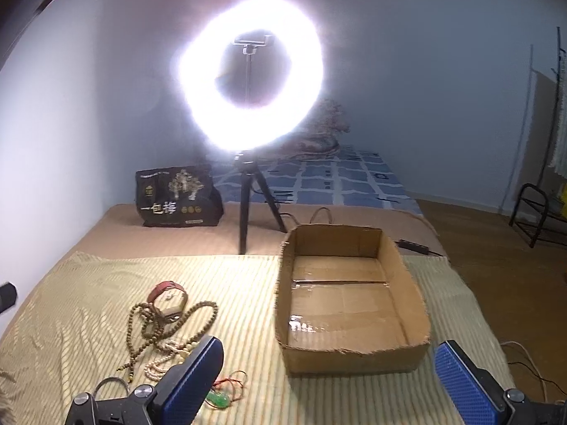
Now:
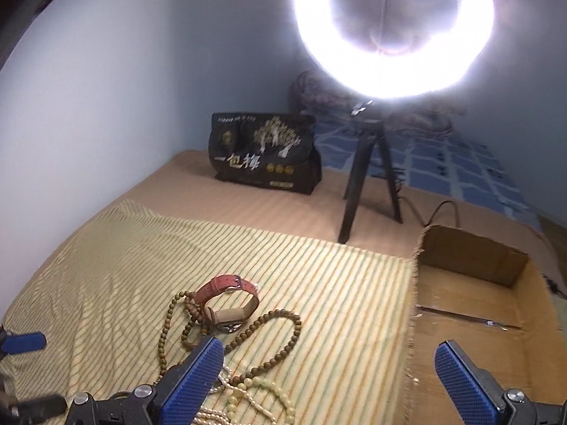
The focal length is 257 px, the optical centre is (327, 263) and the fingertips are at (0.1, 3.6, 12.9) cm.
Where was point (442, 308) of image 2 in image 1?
[314, 279]
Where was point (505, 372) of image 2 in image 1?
[372, 311]
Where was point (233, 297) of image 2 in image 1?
[172, 300]
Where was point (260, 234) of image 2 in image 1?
[183, 259]
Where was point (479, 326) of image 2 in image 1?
[348, 286]
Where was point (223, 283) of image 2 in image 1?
[163, 286]
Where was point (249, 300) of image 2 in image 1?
[182, 299]
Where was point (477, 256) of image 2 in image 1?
[338, 240]
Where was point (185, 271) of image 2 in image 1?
[136, 293]
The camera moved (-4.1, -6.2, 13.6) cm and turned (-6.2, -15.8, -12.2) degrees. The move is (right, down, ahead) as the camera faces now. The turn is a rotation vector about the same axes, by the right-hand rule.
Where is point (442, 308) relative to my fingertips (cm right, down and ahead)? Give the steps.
Match in image 1: (314, 279)
Lens distortion: too large to triangulate
Estimated depth ~ 27.2 cm
Right of the camera ~ 13.3 cm
Down from the camera ~ 5.3 cm
Offset = (right, down, depth) - fingertips = (13.3, 5.3, 27.2) - (0.1, 3.6, 12.9) = (13.2, 1.7, 14.3) cm
Between the fingers? no
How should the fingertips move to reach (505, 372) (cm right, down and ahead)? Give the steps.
Match in image 1: (372, 311)
Lens distortion: too large to triangulate
Estimated depth ~ 20.8 cm
Right of the camera ~ 19.2 cm
Down from the camera ~ 11.8 cm
Offset = (right, down, depth) - fingertips = (19.2, 11.8, 20.8) - (0.1, 3.6, 12.9) = (19.1, 8.2, 7.9) cm
Between the fingers? no
